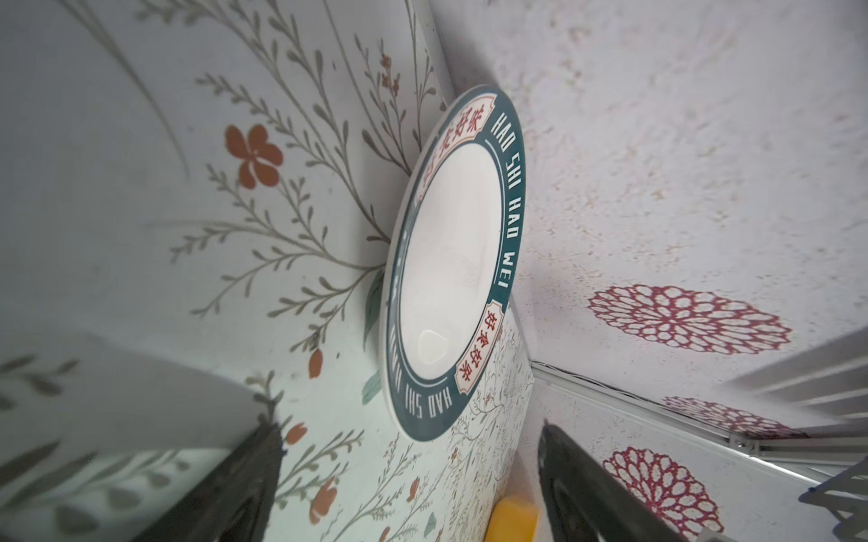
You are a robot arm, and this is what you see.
**Are my fingertips within 0.2 m of the lettered plate at column 456, row 240? (yes/no)**
yes

